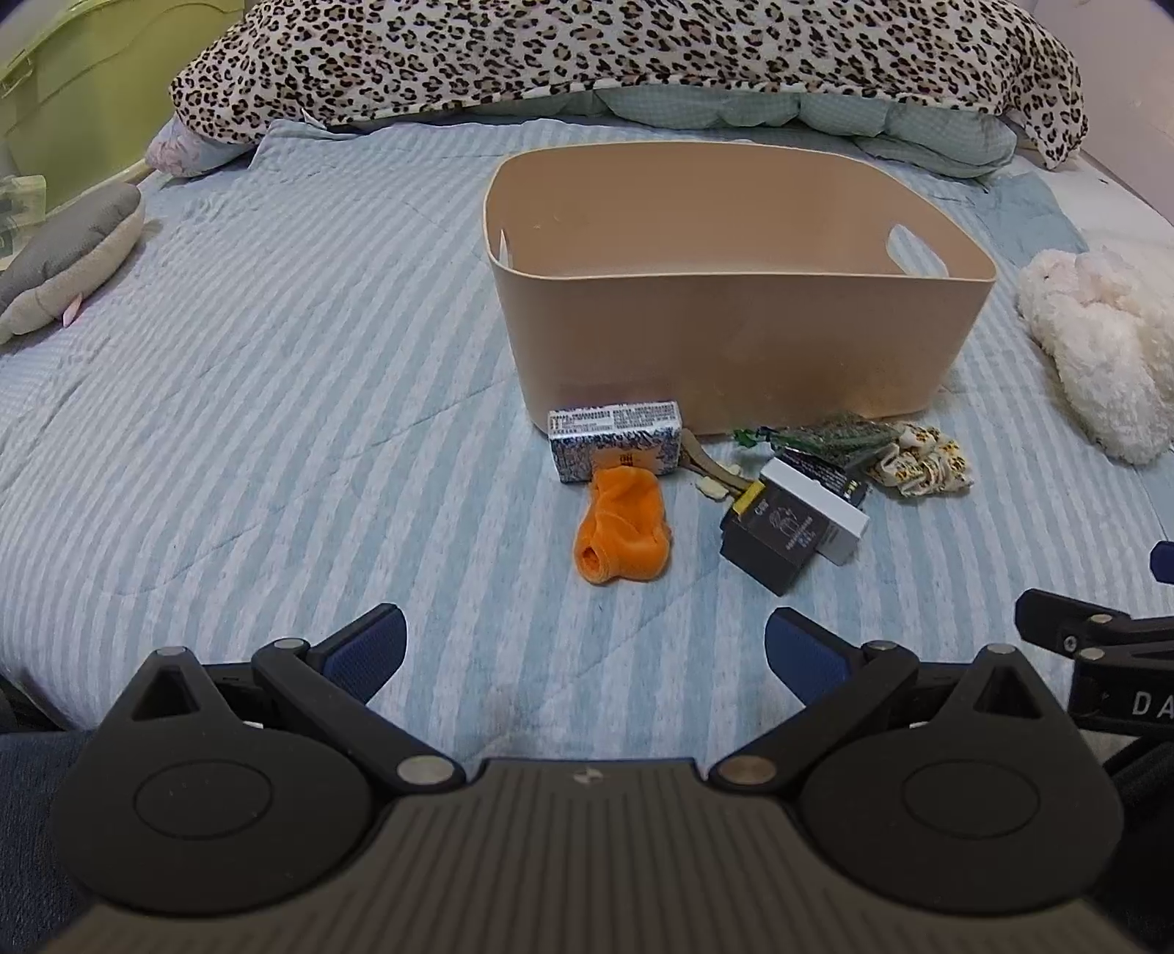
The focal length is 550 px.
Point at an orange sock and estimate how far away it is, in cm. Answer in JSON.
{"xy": [624, 525], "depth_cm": 26.0}
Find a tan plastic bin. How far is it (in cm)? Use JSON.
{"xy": [740, 345], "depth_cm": 25.3}
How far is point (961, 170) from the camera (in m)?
0.64
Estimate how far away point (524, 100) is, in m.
0.66
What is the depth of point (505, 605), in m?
0.25
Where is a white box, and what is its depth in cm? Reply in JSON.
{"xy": [817, 500], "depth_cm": 25.2}
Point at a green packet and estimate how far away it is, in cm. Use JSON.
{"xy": [830, 435], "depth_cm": 27.0}
